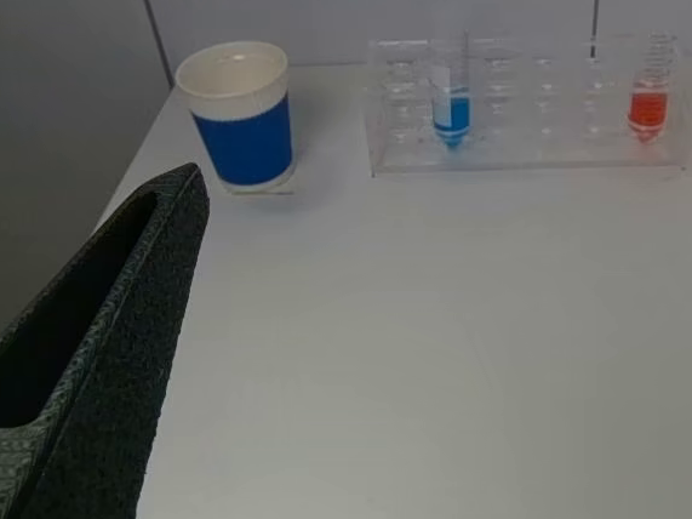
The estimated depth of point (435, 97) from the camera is 58.1 centimeters.
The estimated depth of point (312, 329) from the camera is 49.6 centimeters.
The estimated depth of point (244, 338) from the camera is 49.9 centimeters.
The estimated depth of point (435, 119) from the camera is 58.3 centimeters.
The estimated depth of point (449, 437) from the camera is 42.4 centimeters.
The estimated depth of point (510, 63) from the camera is 63.7 centimeters.
